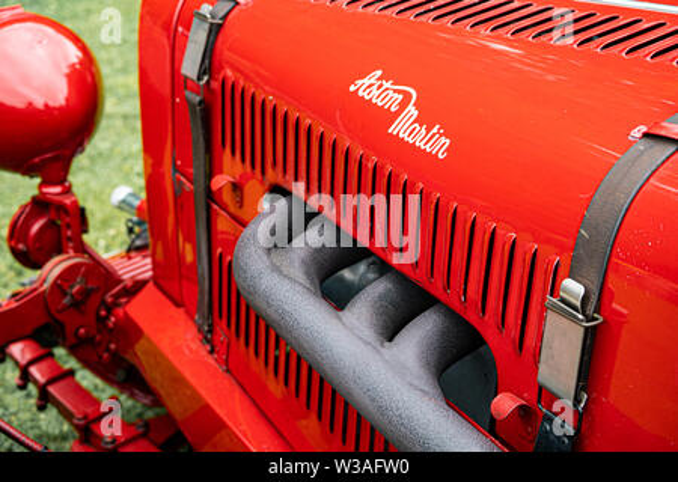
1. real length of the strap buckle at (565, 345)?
12 centimeters
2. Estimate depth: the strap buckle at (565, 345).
114 centimeters
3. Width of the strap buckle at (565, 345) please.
5 centimeters
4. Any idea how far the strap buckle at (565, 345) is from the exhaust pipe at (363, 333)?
28 centimeters
